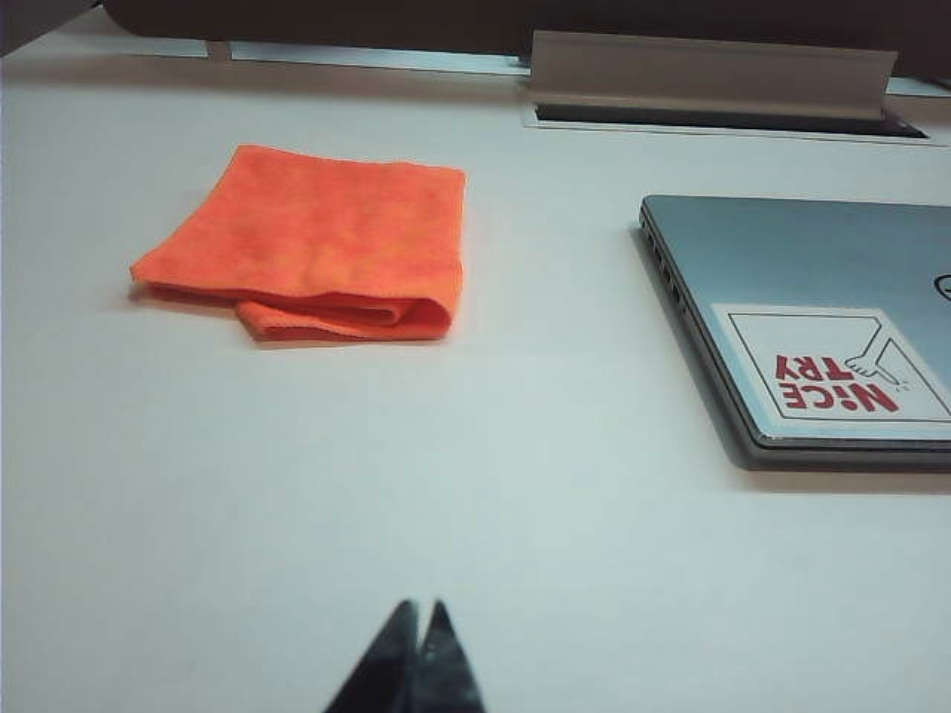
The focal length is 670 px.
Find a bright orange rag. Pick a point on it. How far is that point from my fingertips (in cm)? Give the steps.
Where the fingertips would meet: pixel (422, 628), depth: about 9.5 cm
Bright orange rag: pixel (321, 248), depth: about 38.2 cm
Ahead = object depth - fingertip depth = 38.2 - 9.5 = 28.7 cm
Right of the fingertips: about -8.5 cm
Down from the fingertips: about -10.0 cm
Straight-line distance = sqrt(ahead^2 + right^2 + down^2) = sqrt(28.7^2 + (-8.5)^2 + (-10.0)^2) = 31.6 cm
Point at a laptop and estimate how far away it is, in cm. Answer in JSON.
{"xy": [813, 303], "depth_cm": 35.3}
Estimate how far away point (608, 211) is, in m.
0.475
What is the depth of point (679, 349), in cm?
34.9
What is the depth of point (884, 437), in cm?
27.7
